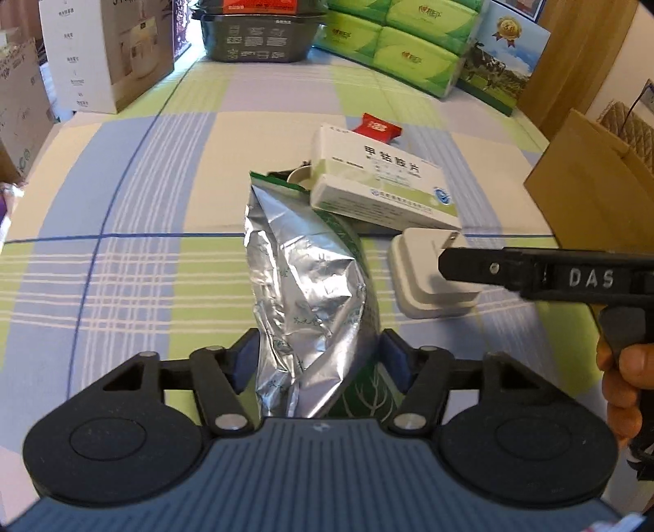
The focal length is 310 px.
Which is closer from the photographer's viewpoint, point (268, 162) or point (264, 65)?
point (268, 162)

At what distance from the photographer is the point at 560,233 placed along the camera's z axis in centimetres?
27.0

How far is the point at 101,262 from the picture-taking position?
0.18 metres

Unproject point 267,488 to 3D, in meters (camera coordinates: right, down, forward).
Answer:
(-0.010, 0.040, 0.042)

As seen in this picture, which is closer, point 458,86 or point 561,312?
point 561,312

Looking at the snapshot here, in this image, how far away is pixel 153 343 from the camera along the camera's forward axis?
15.8 centimetres

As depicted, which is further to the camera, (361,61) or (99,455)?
(361,61)

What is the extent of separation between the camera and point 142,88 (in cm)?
29.4

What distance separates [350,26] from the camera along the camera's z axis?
1.282 ft

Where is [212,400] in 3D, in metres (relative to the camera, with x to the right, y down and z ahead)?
(-0.027, 0.035, 0.066)

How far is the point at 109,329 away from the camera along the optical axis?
0.510 feet

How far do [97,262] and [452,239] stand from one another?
0.856 ft

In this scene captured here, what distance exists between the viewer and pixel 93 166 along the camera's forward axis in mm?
226

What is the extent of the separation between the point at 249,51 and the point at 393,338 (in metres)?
0.43

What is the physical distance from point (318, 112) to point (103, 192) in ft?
0.79

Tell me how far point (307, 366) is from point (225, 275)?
96mm

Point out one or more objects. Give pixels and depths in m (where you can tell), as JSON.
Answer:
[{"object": "white carton", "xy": [110, 53], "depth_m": 0.211}, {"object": "adapter", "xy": [413, 266], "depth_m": 0.189}, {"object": "open cardboard box", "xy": [592, 184]}, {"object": "red snack packet", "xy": [377, 127], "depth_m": 0.281}, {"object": "crumpled silver foil bag", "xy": [302, 278], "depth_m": 0.142}, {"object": "dark basket", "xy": [261, 37], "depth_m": 0.343}]

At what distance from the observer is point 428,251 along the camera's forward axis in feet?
0.65
